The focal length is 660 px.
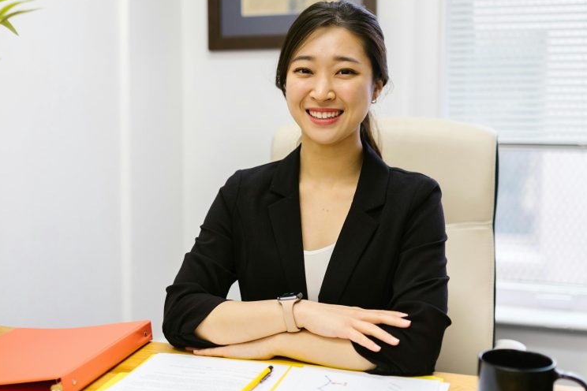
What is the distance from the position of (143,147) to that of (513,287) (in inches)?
52.3

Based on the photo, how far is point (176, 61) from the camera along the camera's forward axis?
2.36 meters

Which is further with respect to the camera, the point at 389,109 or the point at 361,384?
the point at 389,109

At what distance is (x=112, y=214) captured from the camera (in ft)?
6.60

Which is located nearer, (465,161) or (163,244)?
(465,161)

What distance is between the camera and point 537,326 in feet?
6.82

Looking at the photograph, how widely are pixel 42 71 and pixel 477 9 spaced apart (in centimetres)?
141

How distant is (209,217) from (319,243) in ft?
0.77

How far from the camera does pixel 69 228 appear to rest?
1.80 meters

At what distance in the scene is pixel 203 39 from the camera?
2379 millimetres

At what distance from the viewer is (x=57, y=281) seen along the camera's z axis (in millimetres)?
1760

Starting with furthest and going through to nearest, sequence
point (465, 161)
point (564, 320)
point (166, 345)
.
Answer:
point (564, 320) > point (465, 161) > point (166, 345)

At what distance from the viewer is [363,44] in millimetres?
1326

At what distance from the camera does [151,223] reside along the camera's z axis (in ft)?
7.30

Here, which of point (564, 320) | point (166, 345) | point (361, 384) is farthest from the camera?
point (564, 320)

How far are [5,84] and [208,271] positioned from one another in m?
0.69

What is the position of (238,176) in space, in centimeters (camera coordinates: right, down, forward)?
(-12, -4, 143)

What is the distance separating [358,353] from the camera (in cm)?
101

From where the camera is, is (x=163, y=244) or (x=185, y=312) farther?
(x=163, y=244)

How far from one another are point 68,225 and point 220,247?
0.65 m

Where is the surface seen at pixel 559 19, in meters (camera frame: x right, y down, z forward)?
(0.86, -0.57, 2.15)

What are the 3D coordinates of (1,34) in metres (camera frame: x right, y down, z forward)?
(-0.68, -0.38, 1.53)

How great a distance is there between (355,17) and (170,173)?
3.95 feet
